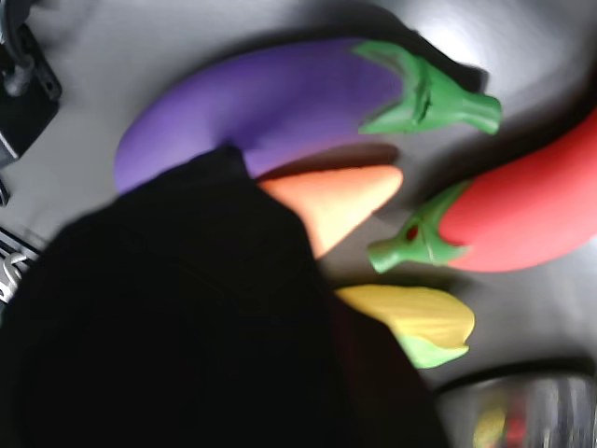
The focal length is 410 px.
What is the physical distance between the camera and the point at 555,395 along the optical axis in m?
0.23

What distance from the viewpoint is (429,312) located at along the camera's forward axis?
0.599ft
